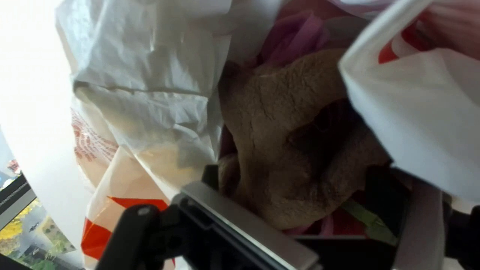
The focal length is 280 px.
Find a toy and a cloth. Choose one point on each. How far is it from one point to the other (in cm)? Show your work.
Toy: pixel (270, 123), depth ≈ 14.3 cm
Cloth: pixel (296, 39), depth ≈ 16.7 cm
Offset in the image plane ≈ 5.5 cm
Depth offset = 16.7 - 14.3 = 2.4 cm
Straight-line distance = sqrt(offset in the image plane^2 + depth offset^2) = sqrt(5.5^2 + 2.4^2) = 6.0 cm
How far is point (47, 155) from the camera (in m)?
0.31
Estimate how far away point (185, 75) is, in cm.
13.4
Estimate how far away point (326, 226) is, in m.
0.18
